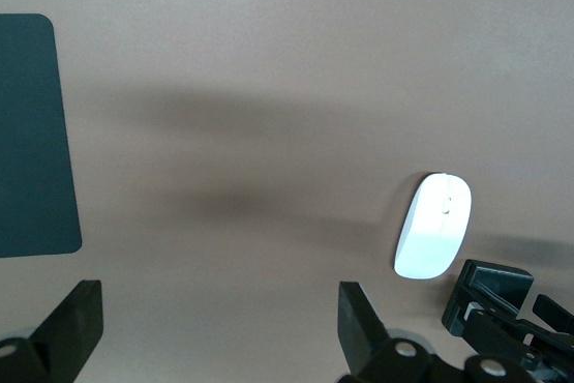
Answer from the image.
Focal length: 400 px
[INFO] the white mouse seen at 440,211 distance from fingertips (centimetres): 28
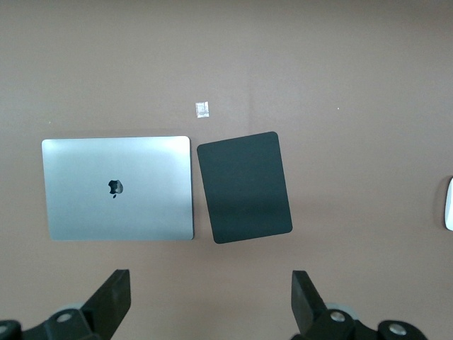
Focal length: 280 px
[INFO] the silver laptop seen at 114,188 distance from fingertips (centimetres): 45
